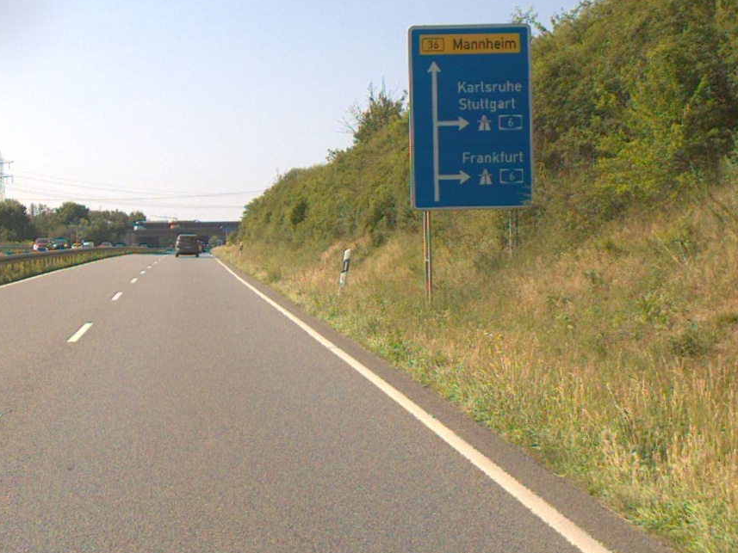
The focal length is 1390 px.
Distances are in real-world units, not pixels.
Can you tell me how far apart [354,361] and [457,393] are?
3.59m

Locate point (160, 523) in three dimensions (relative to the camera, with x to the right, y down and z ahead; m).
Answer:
(-1.09, 1.23, 7.25)

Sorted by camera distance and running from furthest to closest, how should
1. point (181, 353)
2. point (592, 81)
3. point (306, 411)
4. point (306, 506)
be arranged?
point (592, 81), point (181, 353), point (306, 411), point (306, 506)

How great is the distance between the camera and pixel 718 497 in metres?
7.59

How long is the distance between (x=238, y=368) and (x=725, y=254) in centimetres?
677

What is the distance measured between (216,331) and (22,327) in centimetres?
317

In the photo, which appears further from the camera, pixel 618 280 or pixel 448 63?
pixel 448 63

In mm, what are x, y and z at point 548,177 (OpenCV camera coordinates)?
(3234, -1715, 25629)

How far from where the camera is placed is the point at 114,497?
7.96m

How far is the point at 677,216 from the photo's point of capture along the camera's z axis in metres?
22.4

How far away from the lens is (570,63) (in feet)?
97.8

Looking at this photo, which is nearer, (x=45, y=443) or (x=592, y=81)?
(x=45, y=443)

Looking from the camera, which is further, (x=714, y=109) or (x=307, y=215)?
(x=307, y=215)

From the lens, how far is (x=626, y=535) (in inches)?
292

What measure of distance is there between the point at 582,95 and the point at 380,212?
20.0 meters

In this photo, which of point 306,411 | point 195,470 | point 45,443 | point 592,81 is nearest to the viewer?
point 195,470

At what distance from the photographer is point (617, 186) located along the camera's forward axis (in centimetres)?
2338

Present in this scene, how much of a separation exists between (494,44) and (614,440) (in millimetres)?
20363

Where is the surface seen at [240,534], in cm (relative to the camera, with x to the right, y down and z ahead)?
(-65, 124, 703)

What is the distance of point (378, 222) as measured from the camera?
4816 cm

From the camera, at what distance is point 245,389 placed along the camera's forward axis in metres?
13.5

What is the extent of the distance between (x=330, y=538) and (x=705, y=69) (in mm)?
17365

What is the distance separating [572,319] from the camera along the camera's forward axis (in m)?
20.6
